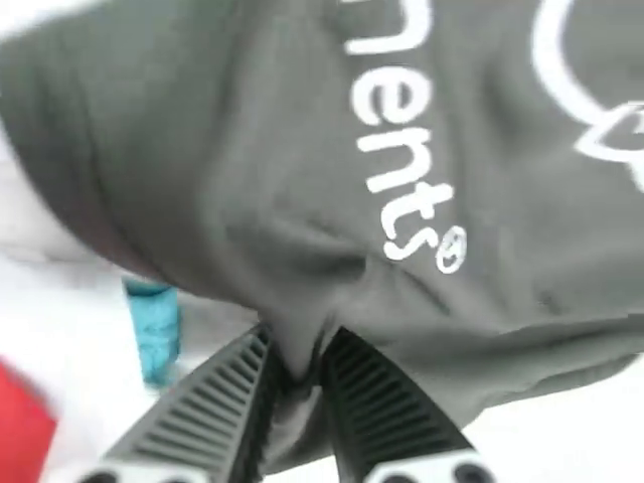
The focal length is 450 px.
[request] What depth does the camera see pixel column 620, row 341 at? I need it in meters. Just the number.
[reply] 0.165
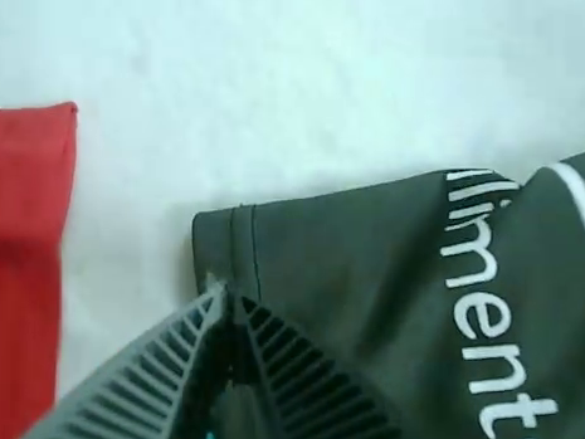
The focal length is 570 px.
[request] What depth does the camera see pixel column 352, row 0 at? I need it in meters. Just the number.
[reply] 0.183
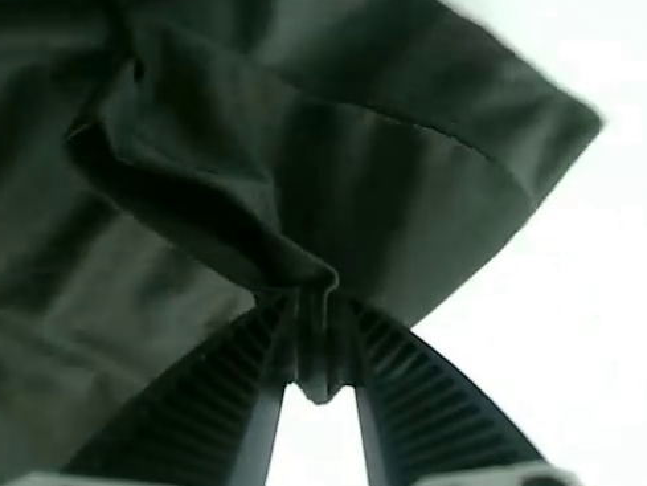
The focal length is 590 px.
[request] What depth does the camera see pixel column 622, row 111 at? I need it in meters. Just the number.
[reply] 0.266
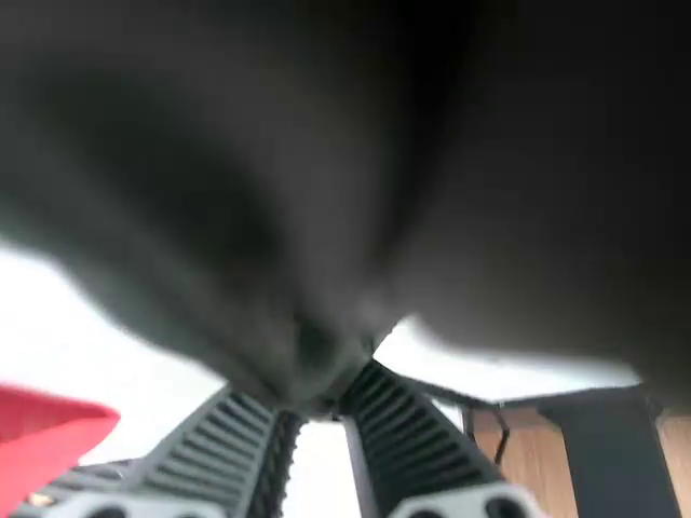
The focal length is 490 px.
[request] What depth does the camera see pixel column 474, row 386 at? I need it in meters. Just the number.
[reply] 0.204
